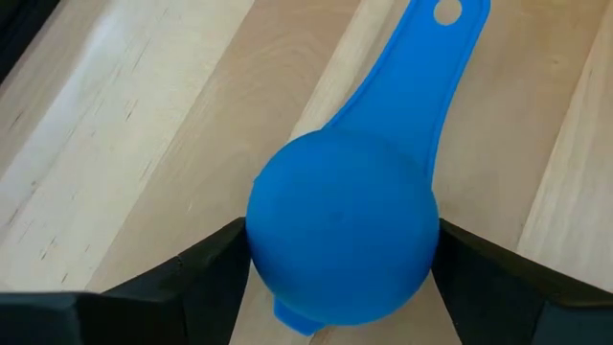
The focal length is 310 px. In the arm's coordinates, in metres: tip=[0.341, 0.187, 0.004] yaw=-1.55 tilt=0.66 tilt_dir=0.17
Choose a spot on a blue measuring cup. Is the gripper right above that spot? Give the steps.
Blue measuring cup: at (346, 230)
Spot straight below the gripper: (337, 230)
Gap right in the image: about 0.003 m
Gap up in the image: about -0.003 m
Image right, in the arm's axes = (cos(yaw), sin(yaw)) = (cos(-1.55), sin(-1.55)) = (0.021, -1.000)
Image up, in the arm's axes = (-sin(yaw), cos(yaw)) = (1.000, 0.021)
Move = gap right * image right + gap up * image up = 0.003 * (0.021, -1.000) + (-0.003) * (1.000, 0.021) = (-0.003, -0.003) m
Goal = tip + move = (0.341, 0.187) + (-0.003, -0.003) = (0.338, 0.184) m
Length of the move = sqrt((-0.003)^2 + (-0.003)^2) = 0.004 m
Lined up (within 0.02 m)? 0.004 < 0.02, so yes
